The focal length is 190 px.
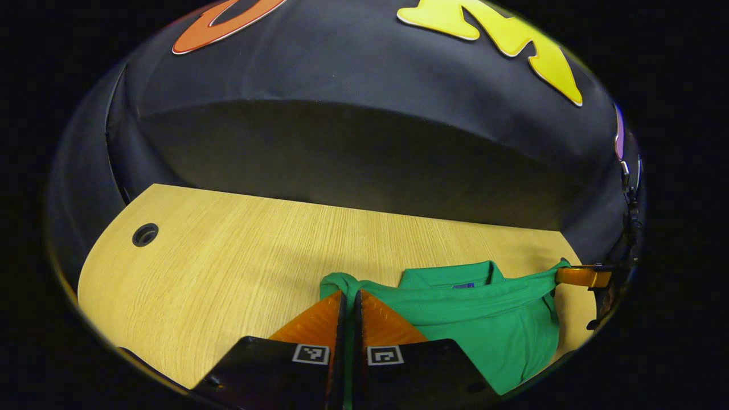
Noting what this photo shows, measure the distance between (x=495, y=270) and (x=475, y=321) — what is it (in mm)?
125

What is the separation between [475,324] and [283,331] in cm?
18.9

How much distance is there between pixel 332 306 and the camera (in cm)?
10.7

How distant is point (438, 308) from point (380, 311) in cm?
12.3

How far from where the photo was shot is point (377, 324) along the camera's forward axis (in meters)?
0.083

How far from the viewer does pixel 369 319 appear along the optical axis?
3.51 inches

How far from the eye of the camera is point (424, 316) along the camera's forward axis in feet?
0.537

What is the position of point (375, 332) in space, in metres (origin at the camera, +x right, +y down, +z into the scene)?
(0.006, 0.073, 0.073)

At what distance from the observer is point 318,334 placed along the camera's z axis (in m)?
0.068

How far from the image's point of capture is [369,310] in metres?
0.103

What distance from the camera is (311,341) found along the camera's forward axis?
0.204 ft

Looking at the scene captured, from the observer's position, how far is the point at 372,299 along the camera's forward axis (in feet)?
0.392

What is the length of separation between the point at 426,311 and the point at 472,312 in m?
0.056

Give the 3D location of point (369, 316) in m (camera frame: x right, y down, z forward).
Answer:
(0.004, 0.076, 0.093)

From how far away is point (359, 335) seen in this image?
0.075 m

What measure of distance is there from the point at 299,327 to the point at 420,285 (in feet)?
0.608

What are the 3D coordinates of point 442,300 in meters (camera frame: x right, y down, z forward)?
(0.099, 0.132, 0.184)
